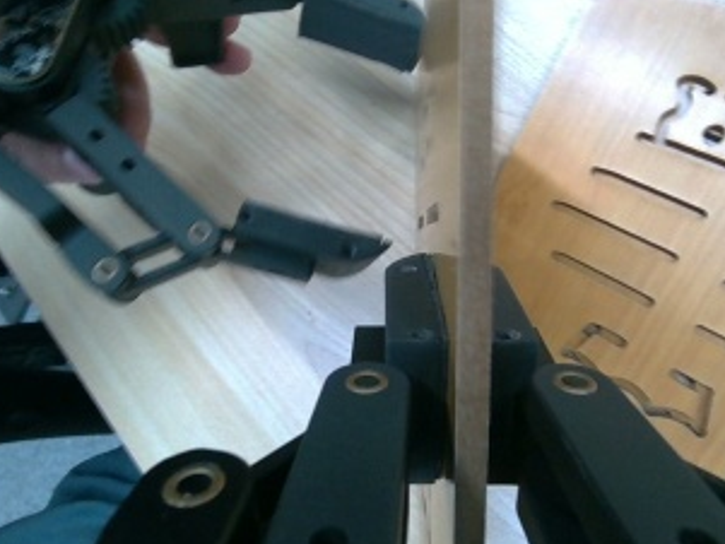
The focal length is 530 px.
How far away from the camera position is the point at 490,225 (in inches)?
2.64

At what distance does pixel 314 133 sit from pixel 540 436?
189 mm

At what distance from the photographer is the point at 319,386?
227mm

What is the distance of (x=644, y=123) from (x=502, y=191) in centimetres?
4.8

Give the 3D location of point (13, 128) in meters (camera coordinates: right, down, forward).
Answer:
(-0.088, -0.036, 0.137)

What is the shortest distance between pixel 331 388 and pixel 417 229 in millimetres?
123

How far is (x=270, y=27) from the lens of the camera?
0.25 m

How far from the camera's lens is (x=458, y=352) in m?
0.07

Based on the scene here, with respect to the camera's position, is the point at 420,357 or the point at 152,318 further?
the point at 152,318

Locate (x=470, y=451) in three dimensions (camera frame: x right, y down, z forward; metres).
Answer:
(0.014, 0.024, 0.069)

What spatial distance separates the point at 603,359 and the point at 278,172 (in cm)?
15.8

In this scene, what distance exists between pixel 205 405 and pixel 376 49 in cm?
18.6

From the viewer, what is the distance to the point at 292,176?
237 mm

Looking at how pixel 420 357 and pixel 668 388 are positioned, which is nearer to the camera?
pixel 420 357

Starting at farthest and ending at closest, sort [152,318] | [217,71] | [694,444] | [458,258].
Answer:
[152,318] > [217,71] > [694,444] > [458,258]

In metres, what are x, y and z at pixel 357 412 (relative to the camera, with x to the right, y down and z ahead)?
(0.000, 0.018, 0.067)

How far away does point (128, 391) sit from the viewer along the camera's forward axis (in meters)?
0.29

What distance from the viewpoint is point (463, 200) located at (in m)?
0.07

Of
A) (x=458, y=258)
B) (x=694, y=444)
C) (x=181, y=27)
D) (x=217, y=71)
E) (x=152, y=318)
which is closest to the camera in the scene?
(x=458, y=258)

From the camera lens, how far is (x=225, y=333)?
25.8 cm

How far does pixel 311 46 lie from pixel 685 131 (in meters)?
0.16

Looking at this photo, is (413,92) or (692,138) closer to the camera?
(692,138)

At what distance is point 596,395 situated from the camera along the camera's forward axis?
68 millimetres
